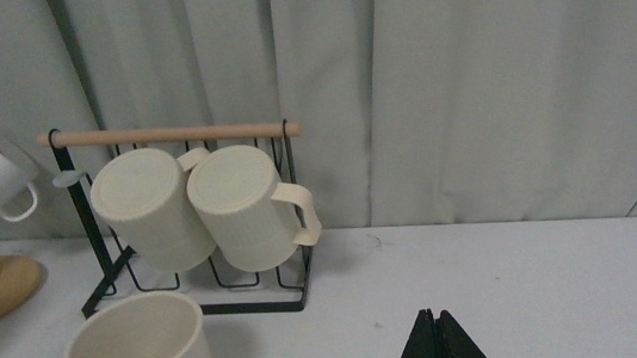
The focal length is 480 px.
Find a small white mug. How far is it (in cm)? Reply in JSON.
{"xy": [138, 195], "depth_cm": 38.6}
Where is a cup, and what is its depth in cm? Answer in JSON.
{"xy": [141, 356], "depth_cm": 39.6}
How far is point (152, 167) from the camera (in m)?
0.400
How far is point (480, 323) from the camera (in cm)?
46.7
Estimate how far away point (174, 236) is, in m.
0.412
